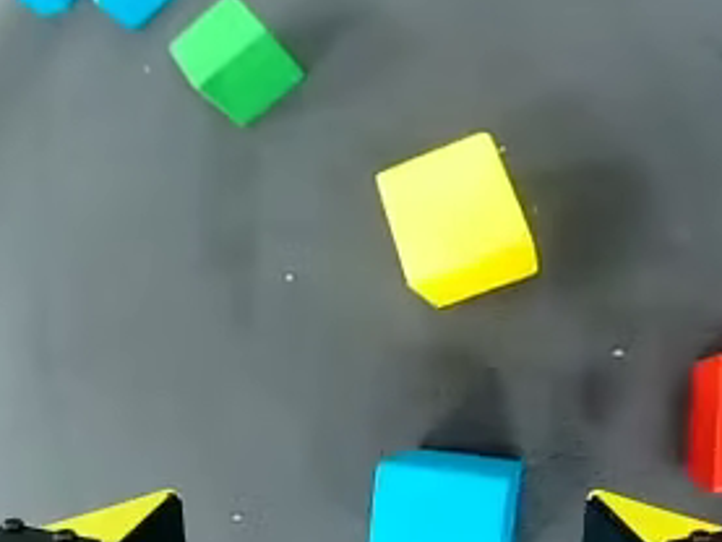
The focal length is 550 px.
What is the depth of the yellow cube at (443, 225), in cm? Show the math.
True span ≈ 2.9 cm
Endpoints: (395, 243), (516, 200)
Span in pixels = sqrt((516 - 395)^2 + (243 - 200)^2) = 128 px
Distance from the camera = focal length * true span / span in pixels = 550 * 2.9 / 128 = 12.5 cm
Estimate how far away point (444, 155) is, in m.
0.127
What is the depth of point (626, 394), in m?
0.134
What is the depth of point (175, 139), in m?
0.195
